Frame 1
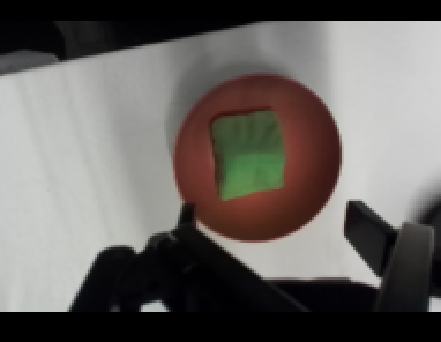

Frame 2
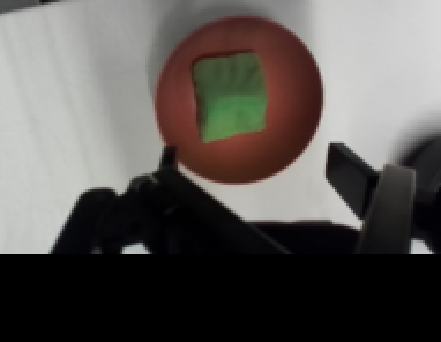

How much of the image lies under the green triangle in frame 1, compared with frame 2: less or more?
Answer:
Less
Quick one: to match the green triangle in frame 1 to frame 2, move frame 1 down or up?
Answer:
Up
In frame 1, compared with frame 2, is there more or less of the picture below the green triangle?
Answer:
Less
